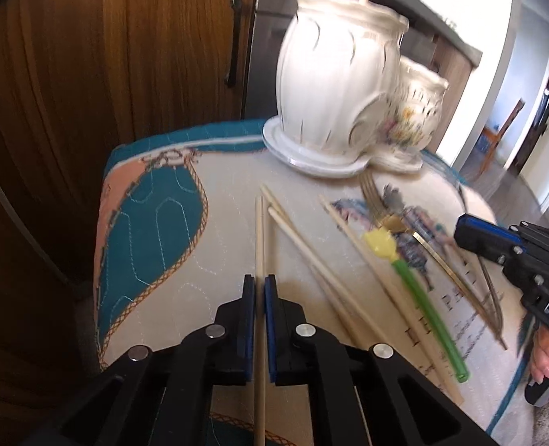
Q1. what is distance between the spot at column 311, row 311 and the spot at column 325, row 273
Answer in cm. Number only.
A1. 2.5

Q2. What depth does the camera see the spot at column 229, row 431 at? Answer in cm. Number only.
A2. 8.1

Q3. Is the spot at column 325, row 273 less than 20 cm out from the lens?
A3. yes

